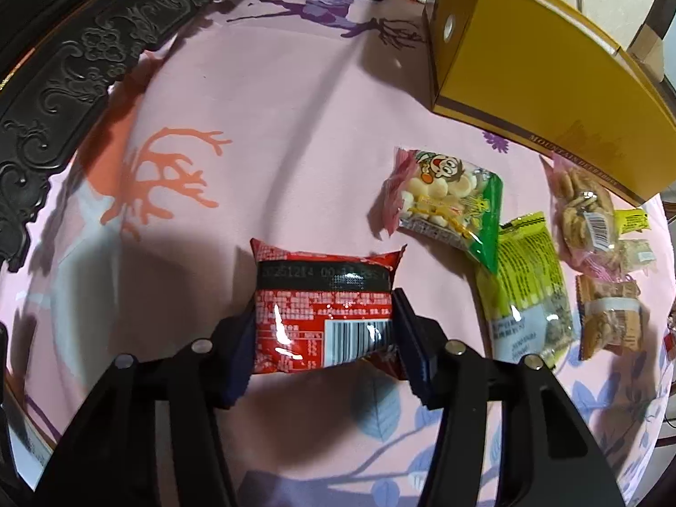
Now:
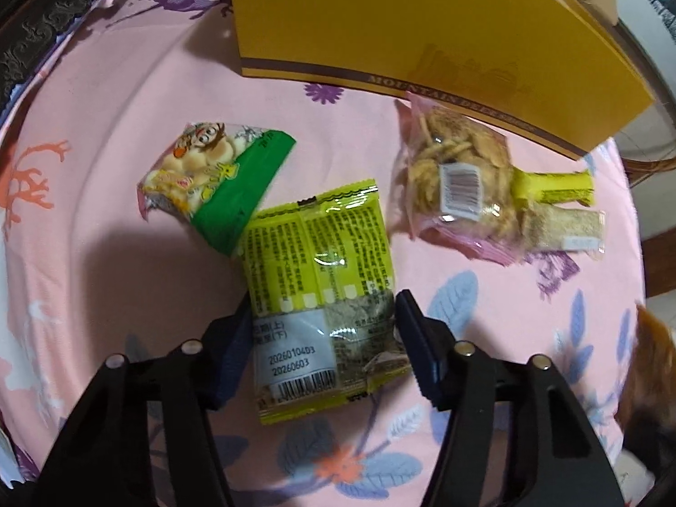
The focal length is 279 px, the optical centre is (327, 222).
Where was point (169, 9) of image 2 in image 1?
[309, 20]
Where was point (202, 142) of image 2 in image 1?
[447, 173]
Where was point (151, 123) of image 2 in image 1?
[357, 138]
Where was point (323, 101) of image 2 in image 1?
[499, 150]
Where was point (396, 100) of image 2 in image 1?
[540, 156]
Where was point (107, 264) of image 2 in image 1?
hidden
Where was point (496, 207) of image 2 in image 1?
[613, 243]
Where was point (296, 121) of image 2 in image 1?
[487, 164]
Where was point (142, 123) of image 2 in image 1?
[345, 135]
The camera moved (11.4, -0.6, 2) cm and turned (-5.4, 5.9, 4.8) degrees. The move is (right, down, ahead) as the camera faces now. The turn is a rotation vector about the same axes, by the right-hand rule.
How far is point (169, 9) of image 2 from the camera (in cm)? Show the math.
Match in image 1: (309, 20)
Lens distortion: too large to triangulate
Depth: about 20.6 cm
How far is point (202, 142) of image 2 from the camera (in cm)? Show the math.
Match in image 1: (447, 173)
Lens distortion: too large to triangulate
Depth: about 13.0 cm
